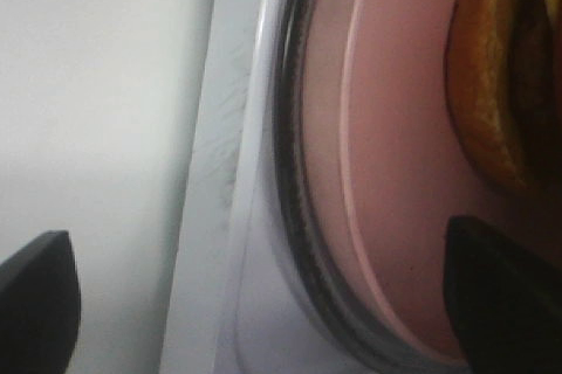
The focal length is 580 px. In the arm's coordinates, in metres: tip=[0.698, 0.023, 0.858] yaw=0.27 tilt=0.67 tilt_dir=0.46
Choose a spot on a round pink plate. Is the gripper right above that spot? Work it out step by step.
Round pink plate: at (389, 173)
Where the gripper would land: (60, 162)
Offset right in the picture ≈ 0.105 m
Offset up in the picture ≈ -0.010 m
Picture right, in the arm's axes = (cos(yaw), sin(yaw)) = (cos(0.27), sin(0.27)) = (0.964, 0.267)
Picture up, in the arm's axes = (-sin(yaw), cos(yaw)) = (-0.267, 0.964)
Move = offset right × picture right + offset up × picture up = 0.105 × (0.964, 0.267) + (-0.010) × (-0.267, 0.964) = (0.104, 0.018) m
Goal = tip + move = (0.698, 0.023) + (0.104, 0.018) = (0.802, 0.041) m
Length of the move = √(0.104² + 0.018²) = 0.106 m
Lined up (within 0.02 m)? 0.106 ≥ 0.02, so no
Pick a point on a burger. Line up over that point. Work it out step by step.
Burger: at (537, 52)
Where the gripper would land: (60, 162)
Offset right in the picture ≈ 0.136 m
Offset up in the picture ≈ 0.038 m
Picture right, in the arm's axes = (cos(yaw), sin(yaw)) = (cos(0.27), sin(0.27)) = (0.964, 0.267)
Picture up, in the arm's axes = (-sin(yaw), cos(yaw)) = (-0.267, 0.964)
Move = offset right × picture right + offset up × picture up = 0.136 × (0.964, 0.267) + 0.038 × (-0.267, 0.964) = (0.121, 0.073) m
Goal = tip + move = (0.698, 0.023) + (0.121, 0.073) = (0.819, 0.096) m
Length of the move = √(0.121² + 0.073²) = 0.141 m
Lined up to begin with (within 0.02 m)? 0.141 ≥ 0.02, so no
